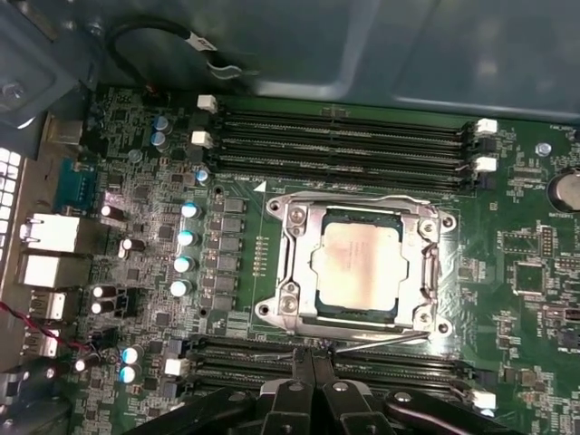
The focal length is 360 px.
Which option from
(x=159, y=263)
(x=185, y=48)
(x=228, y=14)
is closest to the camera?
(x=228, y=14)

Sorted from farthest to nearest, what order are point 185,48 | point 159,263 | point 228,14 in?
point 159,263 → point 185,48 → point 228,14

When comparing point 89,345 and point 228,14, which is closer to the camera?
point 228,14

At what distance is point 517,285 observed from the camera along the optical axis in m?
0.191

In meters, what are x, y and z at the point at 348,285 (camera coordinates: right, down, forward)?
(0.031, 0.033, 0.185)

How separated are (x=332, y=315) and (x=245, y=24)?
14.4cm

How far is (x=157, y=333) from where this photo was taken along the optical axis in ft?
0.626

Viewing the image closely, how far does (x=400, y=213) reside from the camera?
7.57 inches

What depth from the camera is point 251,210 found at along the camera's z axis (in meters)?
0.199

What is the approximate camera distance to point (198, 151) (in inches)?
7.25

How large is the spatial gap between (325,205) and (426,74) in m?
0.081

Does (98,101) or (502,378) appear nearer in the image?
(502,378)

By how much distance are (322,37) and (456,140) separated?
0.313ft

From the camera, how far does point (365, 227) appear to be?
18.8 cm

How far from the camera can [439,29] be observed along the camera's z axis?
14.2 centimetres

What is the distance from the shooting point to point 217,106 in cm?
19.3

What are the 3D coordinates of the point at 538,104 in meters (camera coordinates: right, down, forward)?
(0.134, -0.063, 0.191)

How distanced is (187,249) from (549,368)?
0.661ft

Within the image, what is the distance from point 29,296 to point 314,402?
15.2 cm

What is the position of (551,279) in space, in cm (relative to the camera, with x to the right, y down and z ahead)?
(14.2, 3.1, 19.2)

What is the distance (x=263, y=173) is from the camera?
199 millimetres

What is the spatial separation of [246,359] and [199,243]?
6.6 centimetres
